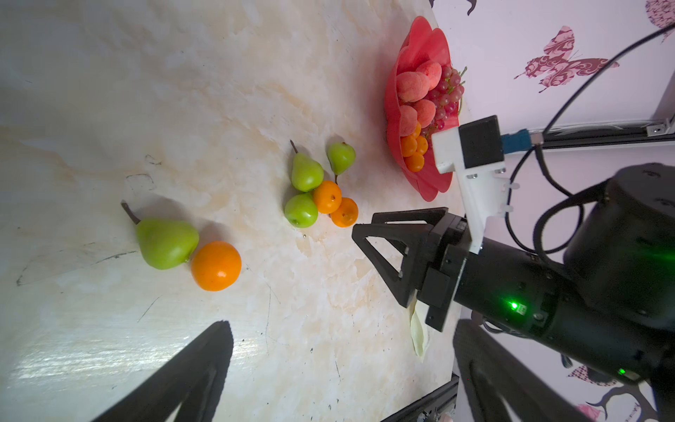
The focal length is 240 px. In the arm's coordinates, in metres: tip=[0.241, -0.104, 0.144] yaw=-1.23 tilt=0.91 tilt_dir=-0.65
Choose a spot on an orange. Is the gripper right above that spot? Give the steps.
Orange: pixel (216, 262)
Where the gripper would land: (227, 276)
Error right in the picture ≈ -0.006 m
Error up in the picture ≈ 0.011 m
Picture right, in the arm's axes = (cos(yaw), sin(yaw)) = (cos(-1.23), sin(-1.23)) = (0.334, -0.942)
Picture up, in the arm's axes = (-sin(yaw), cos(yaw)) = (0.942, 0.334)
Move = error right × picture right + error up × picture up = -0.006 × (0.334, -0.942) + 0.011 × (0.942, 0.334) = (0.008, 0.009) m
New position = tip + move = (0.241, -0.104) + (0.008, 0.009) = (0.249, -0.095) m
Length of the move = √(0.008² + 0.009²) = 0.012 m
Lined up (within 0.02 m)? 0.012 < 0.02, so yes
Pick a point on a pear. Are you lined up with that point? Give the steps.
Pear: pixel (167, 238)
Where the gripper would land: (227, 276)
Error right in the picture ≈ -0.033 m
Error up in the picture ≈ 0.030 m
Picture right, in the arm's axes = (cos(yaw), sin(yaw)) = (cos(-1.23), sin(-1.23)) = (0.334, -0.942)
Picture up, in the arm's axes = (-sin(yaw), cos(yaw)) = (0.942, 0.334)
Move = error right × picture right + error up × picture up = -0.033 × (0.334, -0.942) + 0.030 × (0.942, 0.334) = (0.017, 0.041) m
New position = tip + move = (0.241, -0.104) + (0.017, 0.041) = (0.258, -0.063) m
Length of the move = √(0.017² + 0.041²) = 0.044 m
Lined up (within 0.02 m)? 0.044 ≥ 0.02, so no
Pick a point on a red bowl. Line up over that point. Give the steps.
Red bowl: pixel (425, 44)
Where the gripper would land: (227, 276)
Error right in the picture ≈ 0.300 m
Error up in the picture ≈ 0.275 m
Picture right, in the arm's axes = (cos(yaw), sin(yaw)) = (cos(-1.23), sin(-1.23)) = (0.334, -0.942)
Picture up, in the arm's axes = (-sin(yaw), cos(yaw)) = (0.942, 0.334)
Move = error right × picture right + error up × picture up = 0.300 × (0.334, -0.942) + 0.275 × (0.942, 0.334) = (0.359, -0.191) m
New position = tip + move = (0.241, -0.104) + (0.359, -0.191) = (0.600, -0.295) m
Length of the move = √(0.359² + (-0.191)²) = 0.407 m
Lined up before the move (within 0.02 m)? 0.407 ≥ 0.02, so no
